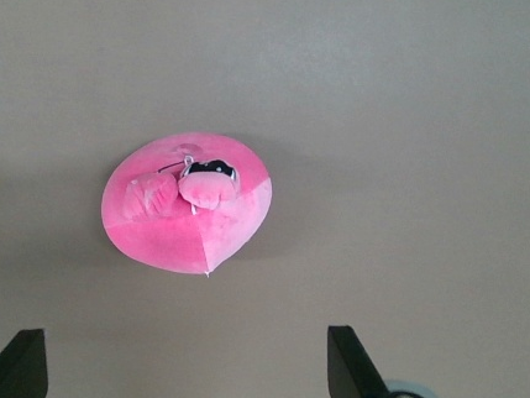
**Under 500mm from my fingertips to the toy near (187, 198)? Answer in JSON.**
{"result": true}

